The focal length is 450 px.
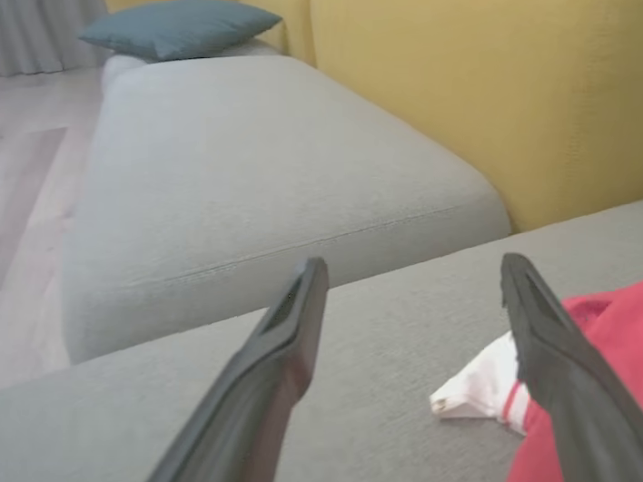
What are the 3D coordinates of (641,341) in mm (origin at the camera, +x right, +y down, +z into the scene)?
(136, 44, 168)

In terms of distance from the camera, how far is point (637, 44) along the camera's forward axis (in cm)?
45.8

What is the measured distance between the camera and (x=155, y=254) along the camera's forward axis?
50.8cm

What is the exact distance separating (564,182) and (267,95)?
0.635 m

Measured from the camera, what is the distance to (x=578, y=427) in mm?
60

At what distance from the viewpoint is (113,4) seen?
237.9cm

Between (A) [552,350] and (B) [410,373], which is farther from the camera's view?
(B) [410,373]

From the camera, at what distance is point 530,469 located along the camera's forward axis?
154 millimetres

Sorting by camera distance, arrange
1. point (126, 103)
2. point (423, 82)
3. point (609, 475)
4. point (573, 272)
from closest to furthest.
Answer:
1. point (609, 475)
2. point (573, 272)
3. point (423, 82)
4. point (126, 103)

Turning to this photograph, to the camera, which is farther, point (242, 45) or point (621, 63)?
point (242, 45)

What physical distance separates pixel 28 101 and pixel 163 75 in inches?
69.50

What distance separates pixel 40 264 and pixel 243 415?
1266 millimetres

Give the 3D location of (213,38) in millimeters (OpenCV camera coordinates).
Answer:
(-331, -636, 1459)

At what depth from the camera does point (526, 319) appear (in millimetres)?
77

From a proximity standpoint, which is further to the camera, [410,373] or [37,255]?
[37,255]

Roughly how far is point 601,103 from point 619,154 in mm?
88

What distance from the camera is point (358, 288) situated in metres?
0.395

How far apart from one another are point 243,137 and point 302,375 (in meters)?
0.681

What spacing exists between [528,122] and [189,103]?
0.650m

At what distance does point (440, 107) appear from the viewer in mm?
782

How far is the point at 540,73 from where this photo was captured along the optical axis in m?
0.534

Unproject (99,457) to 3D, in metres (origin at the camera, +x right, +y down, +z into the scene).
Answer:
(-0.121, 0.120, 0.271)

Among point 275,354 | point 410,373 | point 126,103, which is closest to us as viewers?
point 275,354
